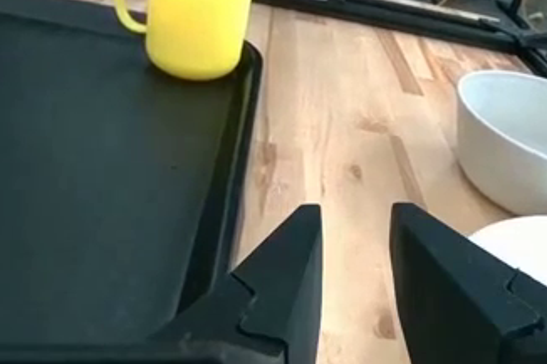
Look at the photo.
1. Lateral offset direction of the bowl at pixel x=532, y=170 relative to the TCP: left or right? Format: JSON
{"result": "right"}
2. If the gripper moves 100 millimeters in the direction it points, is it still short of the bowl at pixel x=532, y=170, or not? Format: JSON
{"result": true}
